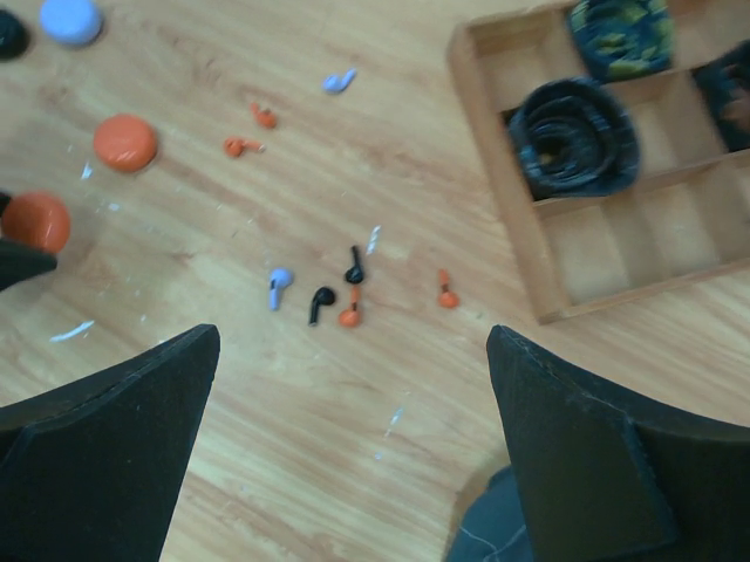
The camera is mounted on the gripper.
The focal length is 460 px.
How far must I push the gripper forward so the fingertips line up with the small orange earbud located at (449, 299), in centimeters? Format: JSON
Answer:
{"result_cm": 14.1}
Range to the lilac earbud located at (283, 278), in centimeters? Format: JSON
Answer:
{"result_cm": 36.3}
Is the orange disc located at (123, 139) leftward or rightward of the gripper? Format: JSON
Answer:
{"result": "left"}
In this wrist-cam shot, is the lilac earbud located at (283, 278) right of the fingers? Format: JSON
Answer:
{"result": false}
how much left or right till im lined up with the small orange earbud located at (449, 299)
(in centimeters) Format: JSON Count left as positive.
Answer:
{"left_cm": -6.8}
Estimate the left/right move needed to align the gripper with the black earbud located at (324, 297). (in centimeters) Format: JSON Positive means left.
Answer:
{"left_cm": 3.1}
